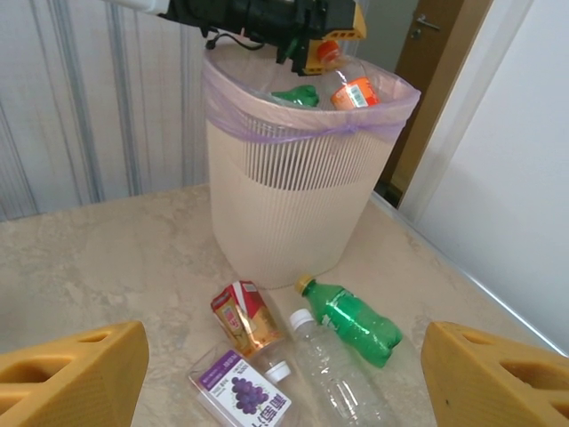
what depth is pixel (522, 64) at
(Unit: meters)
The estimated depth of pixel (522, 64) from the camera is 0.575 m.
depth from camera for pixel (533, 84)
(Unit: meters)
Pixel (533, 84) has a depth from the camera of 0.565 m.
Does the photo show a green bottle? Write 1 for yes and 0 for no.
1
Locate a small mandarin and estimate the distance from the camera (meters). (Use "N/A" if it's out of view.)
N/A
